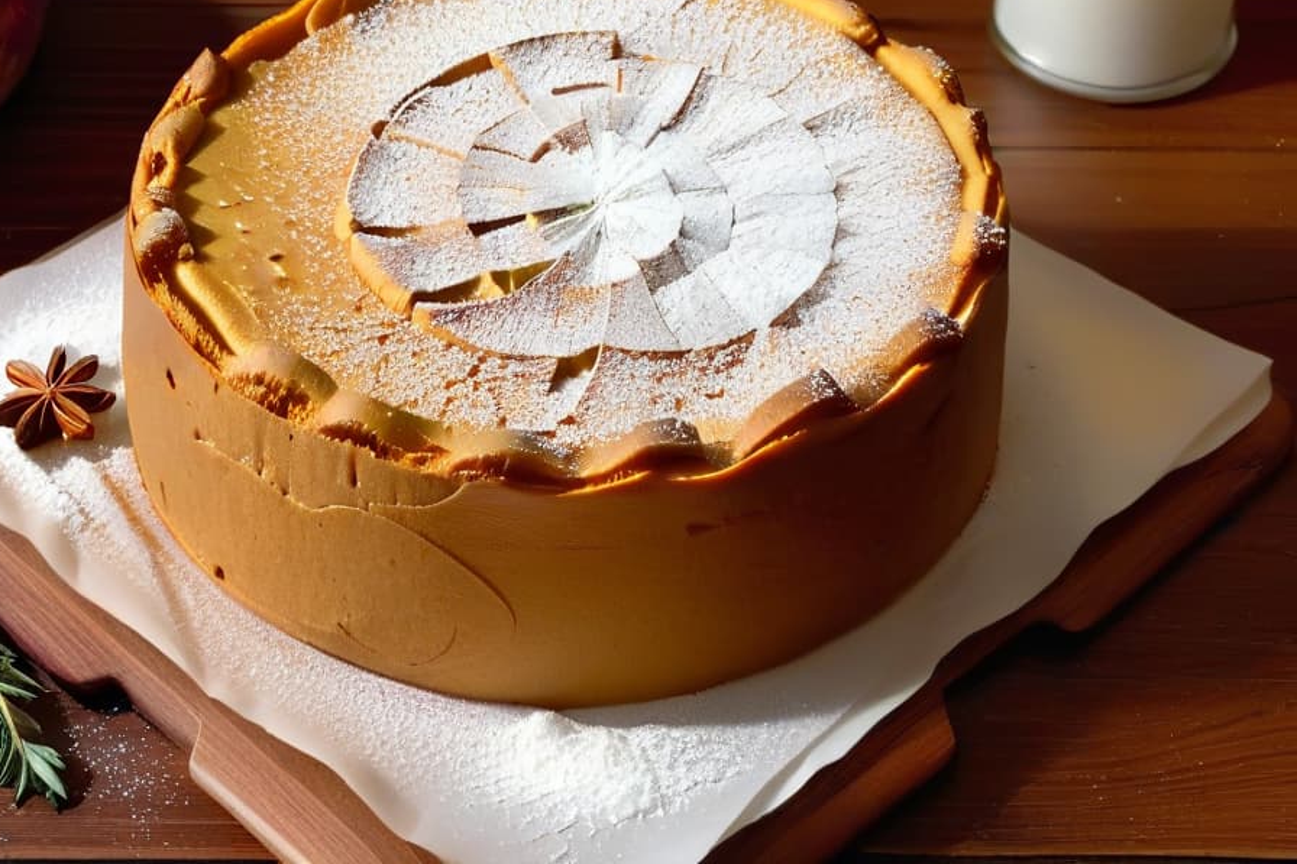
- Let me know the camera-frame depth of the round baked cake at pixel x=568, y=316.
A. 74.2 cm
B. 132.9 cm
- A
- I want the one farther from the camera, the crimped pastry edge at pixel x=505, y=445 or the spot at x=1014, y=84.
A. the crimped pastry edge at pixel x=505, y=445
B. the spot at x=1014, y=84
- B
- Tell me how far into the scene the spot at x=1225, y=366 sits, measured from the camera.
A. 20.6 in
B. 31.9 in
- B
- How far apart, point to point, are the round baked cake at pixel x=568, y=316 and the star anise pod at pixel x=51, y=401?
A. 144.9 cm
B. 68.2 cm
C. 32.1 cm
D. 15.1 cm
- D
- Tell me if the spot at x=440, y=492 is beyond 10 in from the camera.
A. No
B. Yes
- B
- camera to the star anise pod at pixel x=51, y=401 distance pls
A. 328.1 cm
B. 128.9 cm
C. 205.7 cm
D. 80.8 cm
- D
